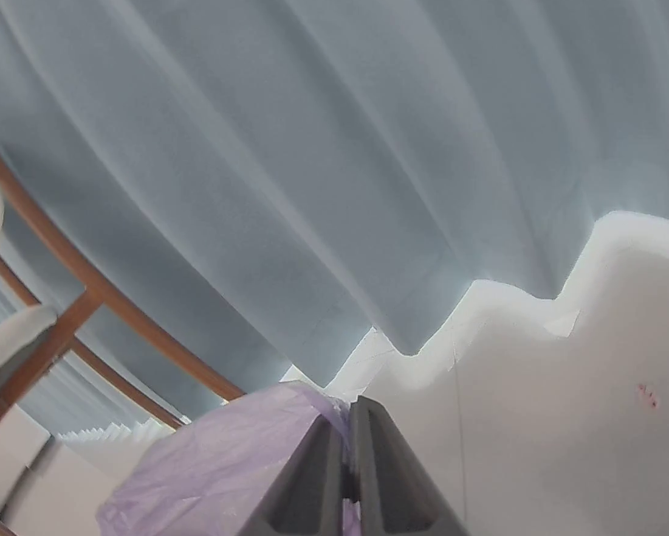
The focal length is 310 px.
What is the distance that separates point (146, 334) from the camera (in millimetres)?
407

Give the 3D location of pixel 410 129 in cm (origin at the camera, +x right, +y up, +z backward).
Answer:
(8.4, 15.5, -32.7)

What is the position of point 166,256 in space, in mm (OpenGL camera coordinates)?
(-307, 19, -541)

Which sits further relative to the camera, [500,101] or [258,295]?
[258,295]

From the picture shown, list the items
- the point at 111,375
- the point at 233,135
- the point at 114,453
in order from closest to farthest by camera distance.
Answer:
1. the point at 233,135
2. the point at 111,375
3. the point at 114,453

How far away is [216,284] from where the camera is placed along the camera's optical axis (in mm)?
449

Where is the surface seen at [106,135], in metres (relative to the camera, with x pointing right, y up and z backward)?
(-0.313, 0.174, -0.354)

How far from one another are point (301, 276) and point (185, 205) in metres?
0.204

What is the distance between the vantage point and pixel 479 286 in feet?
1.557

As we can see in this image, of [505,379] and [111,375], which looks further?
[111,375]

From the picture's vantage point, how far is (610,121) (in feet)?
0.878

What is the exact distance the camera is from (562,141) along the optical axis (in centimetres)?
30.5

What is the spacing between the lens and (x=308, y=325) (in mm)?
516

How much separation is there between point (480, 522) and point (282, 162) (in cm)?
42.2

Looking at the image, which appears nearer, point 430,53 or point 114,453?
point 430,53

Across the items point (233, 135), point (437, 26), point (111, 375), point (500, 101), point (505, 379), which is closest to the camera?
point (437, 26)

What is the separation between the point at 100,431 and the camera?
1273 mm

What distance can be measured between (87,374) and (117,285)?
62.7 centimetres

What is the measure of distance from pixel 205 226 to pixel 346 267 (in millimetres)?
215

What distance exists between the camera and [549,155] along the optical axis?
0.294m

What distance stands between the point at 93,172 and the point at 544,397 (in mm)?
748

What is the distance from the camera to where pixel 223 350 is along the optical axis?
23.68 inches

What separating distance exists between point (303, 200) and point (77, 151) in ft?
1.487
